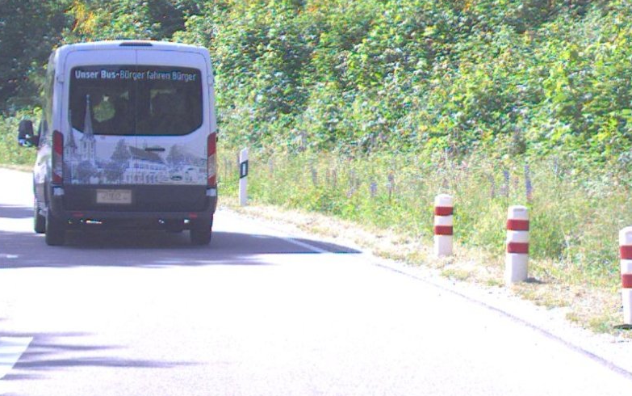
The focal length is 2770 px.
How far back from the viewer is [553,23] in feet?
182

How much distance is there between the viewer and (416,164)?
46.4 m

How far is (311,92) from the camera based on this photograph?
63011 mm

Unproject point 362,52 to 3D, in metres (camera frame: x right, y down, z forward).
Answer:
(1.01, -3.12, 59.77)

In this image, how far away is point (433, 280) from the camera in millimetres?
26323

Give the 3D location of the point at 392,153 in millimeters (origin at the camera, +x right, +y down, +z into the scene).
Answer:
(1471, -860, 53006)

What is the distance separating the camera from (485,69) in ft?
171

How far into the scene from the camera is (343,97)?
6029 cm

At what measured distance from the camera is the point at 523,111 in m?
47.3

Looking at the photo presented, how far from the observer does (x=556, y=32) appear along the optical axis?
49076 millimetres

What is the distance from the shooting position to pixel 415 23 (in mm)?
59748

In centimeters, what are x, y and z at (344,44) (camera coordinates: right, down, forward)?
(64, -347, 6291)
